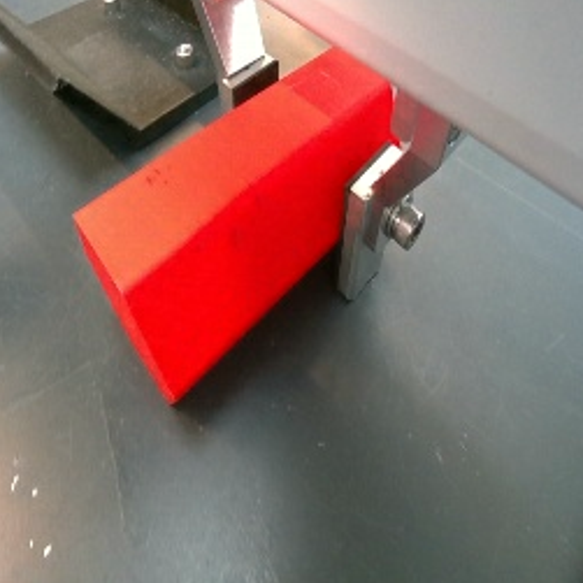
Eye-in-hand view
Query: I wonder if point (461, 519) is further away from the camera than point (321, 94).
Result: No.
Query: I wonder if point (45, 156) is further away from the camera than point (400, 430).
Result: Yes.
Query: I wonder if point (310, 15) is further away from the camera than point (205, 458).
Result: No.
